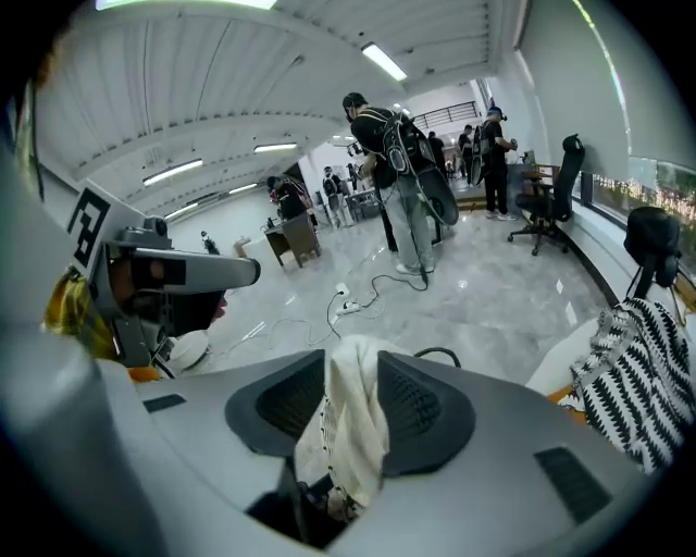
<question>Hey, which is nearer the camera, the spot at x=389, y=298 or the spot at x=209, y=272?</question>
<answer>The spot at x=209, y=272.</answer>
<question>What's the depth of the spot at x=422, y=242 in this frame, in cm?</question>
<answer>Around 130 centimetres.</answer>
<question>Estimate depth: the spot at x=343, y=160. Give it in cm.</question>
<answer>Around 432 centimetres.</answer>
